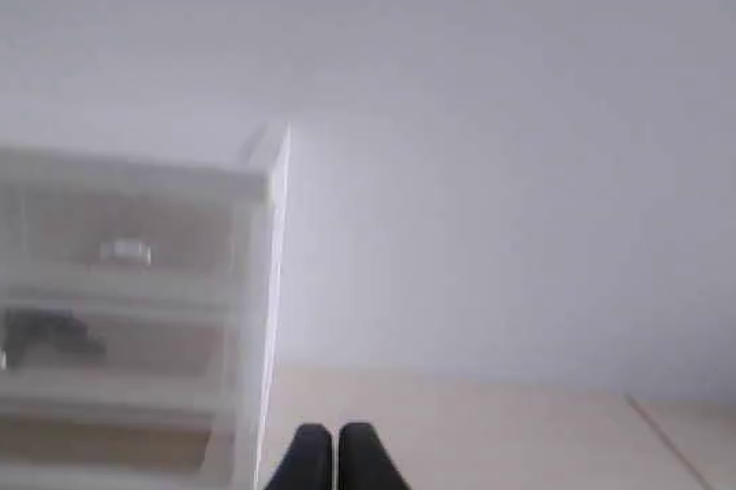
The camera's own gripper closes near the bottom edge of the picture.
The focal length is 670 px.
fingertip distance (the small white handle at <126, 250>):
36.0 cm
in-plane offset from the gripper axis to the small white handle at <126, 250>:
left by 14.0 cm, down by 5.9 cm
